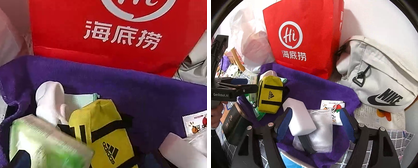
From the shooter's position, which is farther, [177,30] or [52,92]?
[177,30]

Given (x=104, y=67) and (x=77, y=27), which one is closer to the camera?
(x=77, y=27)

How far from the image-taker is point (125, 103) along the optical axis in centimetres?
25.0

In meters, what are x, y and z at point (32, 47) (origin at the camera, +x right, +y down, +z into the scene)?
(-0.095, -0.052, 0.219)

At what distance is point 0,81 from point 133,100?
185 mm

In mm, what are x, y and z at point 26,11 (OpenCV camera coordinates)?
(-129, -129, 258)

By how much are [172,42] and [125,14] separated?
0.261 feet

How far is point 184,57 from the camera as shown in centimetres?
24.3

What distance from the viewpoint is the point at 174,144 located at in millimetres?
176

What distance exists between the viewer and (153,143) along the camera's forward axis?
223 millimetres

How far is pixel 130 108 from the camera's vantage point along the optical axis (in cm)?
24.7

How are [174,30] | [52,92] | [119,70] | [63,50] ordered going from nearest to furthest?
[52,92] < [174,30] < [63,50] < [119,70]

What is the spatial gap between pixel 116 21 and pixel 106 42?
0.108ft

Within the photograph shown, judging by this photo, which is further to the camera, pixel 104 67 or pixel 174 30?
pixel 104 67

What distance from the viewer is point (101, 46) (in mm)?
218

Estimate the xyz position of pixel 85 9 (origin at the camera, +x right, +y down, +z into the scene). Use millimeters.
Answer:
(-19, -81, 176)

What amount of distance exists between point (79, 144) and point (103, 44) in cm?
13.2

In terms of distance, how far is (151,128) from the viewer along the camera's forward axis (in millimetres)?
238

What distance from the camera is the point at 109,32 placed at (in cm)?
20.2

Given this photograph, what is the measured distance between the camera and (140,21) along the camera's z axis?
19.0 centimetres

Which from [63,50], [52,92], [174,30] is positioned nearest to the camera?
[52,92]

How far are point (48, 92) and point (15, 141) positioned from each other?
6.2cm

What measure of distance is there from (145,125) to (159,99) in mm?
54
